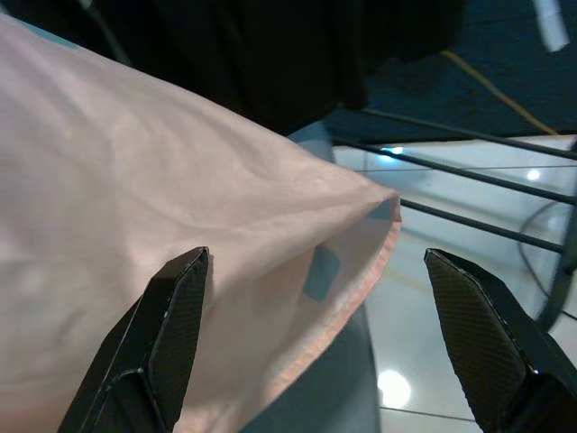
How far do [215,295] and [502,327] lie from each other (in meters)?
0.08

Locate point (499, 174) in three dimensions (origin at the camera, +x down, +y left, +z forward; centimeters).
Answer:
(-8.9, -49.5, 85.5)

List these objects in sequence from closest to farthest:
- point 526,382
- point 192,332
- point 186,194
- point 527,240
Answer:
point 526,382 → point 192,332 → point 186,194 → point 527,240

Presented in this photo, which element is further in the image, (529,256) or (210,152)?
(529,256)

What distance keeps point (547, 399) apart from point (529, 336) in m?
0.01

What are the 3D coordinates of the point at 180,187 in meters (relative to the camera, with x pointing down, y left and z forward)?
(-0.011, 0.049, 0.164)

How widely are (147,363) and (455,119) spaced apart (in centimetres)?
103.3

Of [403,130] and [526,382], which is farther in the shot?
[403,130]

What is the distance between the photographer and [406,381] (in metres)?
0.67

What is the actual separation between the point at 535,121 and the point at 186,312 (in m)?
1.07

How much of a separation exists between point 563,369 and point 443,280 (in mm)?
37

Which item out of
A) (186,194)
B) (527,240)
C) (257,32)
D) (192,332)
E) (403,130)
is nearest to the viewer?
(192,332)

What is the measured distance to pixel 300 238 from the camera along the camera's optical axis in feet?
0.46

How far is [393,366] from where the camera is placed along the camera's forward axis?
2.261 feet

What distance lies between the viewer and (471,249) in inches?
30.71

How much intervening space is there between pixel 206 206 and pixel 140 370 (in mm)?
98

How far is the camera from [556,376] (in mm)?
64

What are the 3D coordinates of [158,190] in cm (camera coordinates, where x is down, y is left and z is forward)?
(-0.9, 5.7, 15.9)

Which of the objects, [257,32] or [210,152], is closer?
[210,152]

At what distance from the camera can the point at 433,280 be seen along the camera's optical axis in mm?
109

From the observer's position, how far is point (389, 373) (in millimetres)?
684

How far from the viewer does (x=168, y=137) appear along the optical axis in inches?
7.02

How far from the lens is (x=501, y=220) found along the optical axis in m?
0.80
